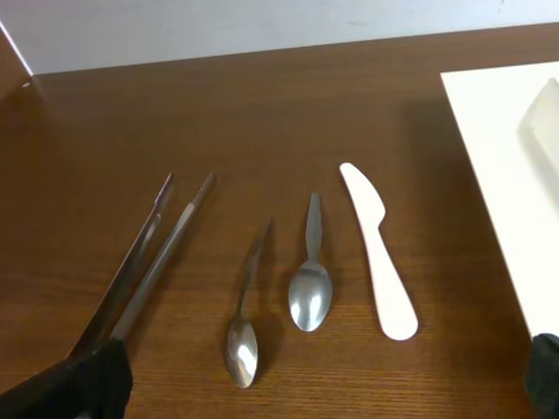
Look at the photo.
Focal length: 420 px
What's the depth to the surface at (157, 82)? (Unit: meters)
0.594 m.

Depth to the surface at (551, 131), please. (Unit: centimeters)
32.3 cm.

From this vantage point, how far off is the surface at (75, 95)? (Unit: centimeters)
61.0 cm.

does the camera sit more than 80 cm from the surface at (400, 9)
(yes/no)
No.

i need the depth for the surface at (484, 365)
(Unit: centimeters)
22.0 cm.

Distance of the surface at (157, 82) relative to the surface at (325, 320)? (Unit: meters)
0.452 m.

